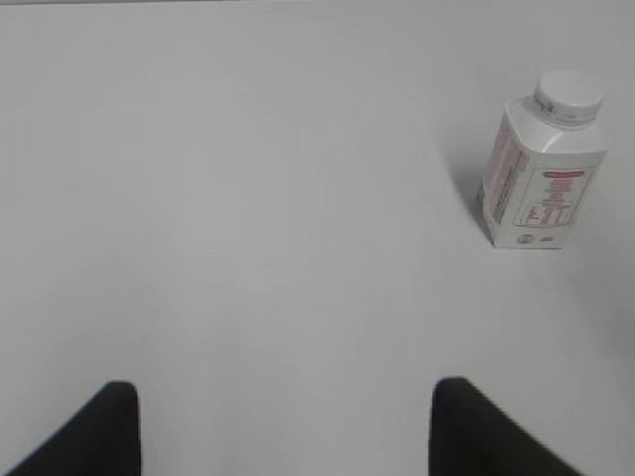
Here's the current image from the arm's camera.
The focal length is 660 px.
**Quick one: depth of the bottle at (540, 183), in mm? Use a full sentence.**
The z-distance from the camera to the bottle at (540, 183) is 398 millimetres.

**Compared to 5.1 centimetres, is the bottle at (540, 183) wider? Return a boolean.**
True

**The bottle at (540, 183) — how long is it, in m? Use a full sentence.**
The longest visible dimension of the bottle at (540, 183) is 0.12 metres.

